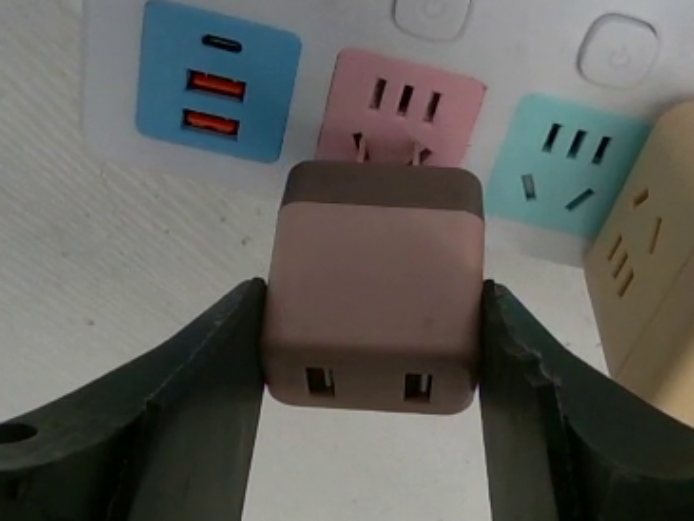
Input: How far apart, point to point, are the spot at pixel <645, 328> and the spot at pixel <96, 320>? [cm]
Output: Around 18.2 centimeters.
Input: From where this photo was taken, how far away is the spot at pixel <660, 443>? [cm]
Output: Roughly 7.1 centimeters.
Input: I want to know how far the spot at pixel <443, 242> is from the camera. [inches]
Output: Somewhere near 5.5 inches.
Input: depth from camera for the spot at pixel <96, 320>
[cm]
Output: Somewhere near 25.8 centimeters.
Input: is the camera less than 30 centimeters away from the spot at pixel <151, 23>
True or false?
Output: True
